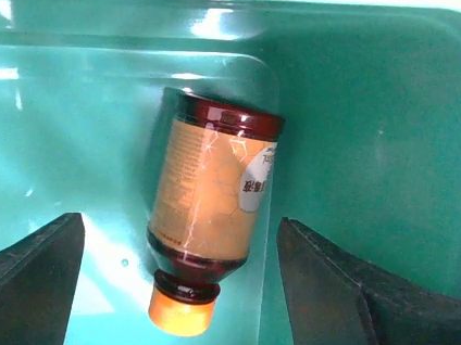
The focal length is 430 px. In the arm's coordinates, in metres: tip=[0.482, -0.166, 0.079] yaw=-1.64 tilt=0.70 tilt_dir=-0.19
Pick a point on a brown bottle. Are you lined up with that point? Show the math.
Brown bottle: pixel (222, 143)
Going straight down, the gripper lands at: (175, 213)
Offset right in the image ~ 0.016 m
Offset up in the image ~ 0.027 m
Image right, in the arm's axes = (cos(yaw), sin(yaw)) = (cos(-1.64), sin(-1.64)) = (-0.069, -0.998)
Image up, in the arm's axes = (-sin(yaw), cos(yaw)) = (0.998, -0.069)
Move = offset right * image right + offset up * image up = 0.016 * (-0.069, -0.998) + 0.027 * (0.998, -0.069) = (0.026, -0.018) m
Goal = tip + move = (0.482, -0.166) + (0.026, -0.018) = (0.508, -0.184) m
Distance to move = sqrt(0.026**2 + (-0.018)**2) = 0.032 m
Lined up (within 0.02 m)? 0.032 >= 0.02, so no
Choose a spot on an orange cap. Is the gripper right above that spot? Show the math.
Orange cap: pixel (181, 319)
Going straight down, the gripper lands at: (175, 213)
Offset right in the image ~ 0.003 m
Offset up in the image ~ -0.046 m
Image right, in the arm's axes = (cos(yaw), sin(yaw)) = (cos(-1.64), sin(-1.64)) = (-0.069, -0.998)
Image up, in the arm's axes = (-sin(yaw), cos(yaw)) = (0.998, -0.069)
Move = offset right * image right + offset up * image up = 0.003 * (-0.069, -0.998) + (-0.046) * (0.998, -0.069) = (-0.046, 0.000) m
Goal = tip + move = (0.482, -0.166) + (-0.046, 0.000) = (0.436, -0.166) m
Distance to move = sqrt((-0.046)**2 + 0.000**2) = 0.046 m
Lined up (within 0.02 m)? 0.046 >= 0.02, so no
